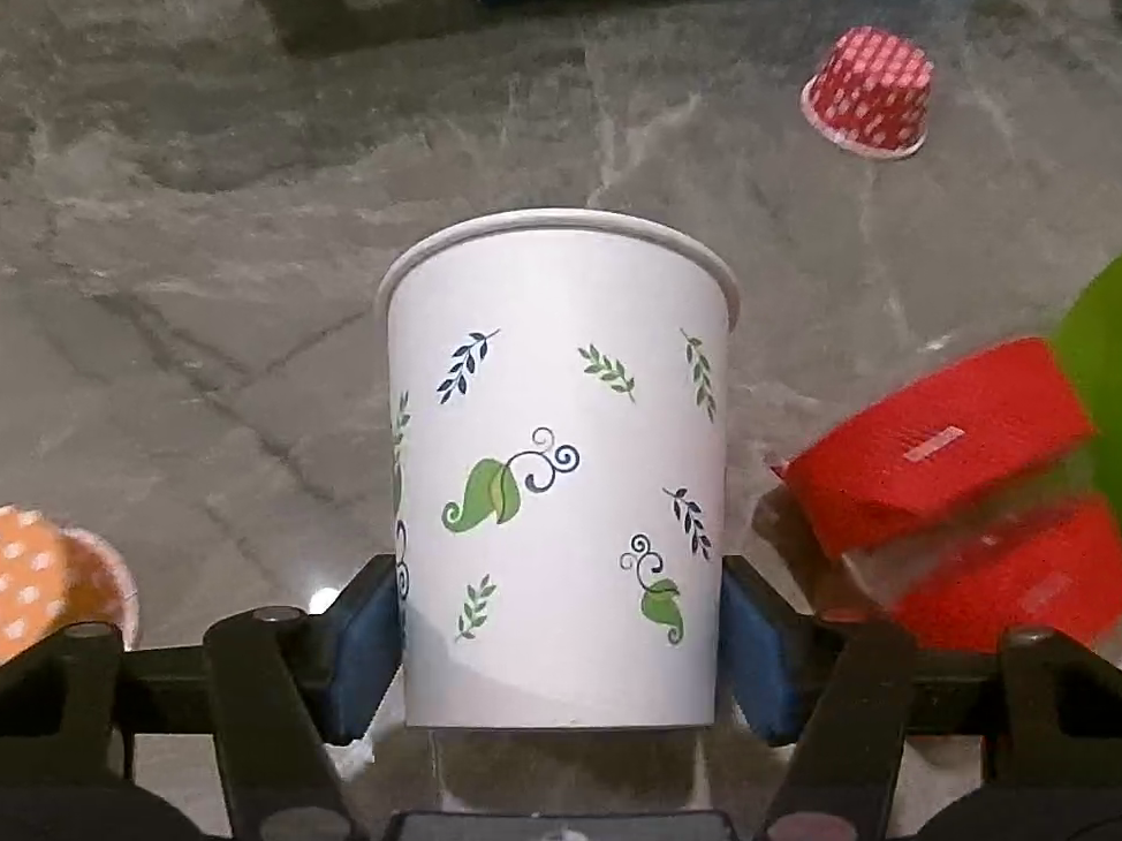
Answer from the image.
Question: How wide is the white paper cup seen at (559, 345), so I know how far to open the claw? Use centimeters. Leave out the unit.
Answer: 5.3

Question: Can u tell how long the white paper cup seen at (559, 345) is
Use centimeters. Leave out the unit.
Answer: 7.8

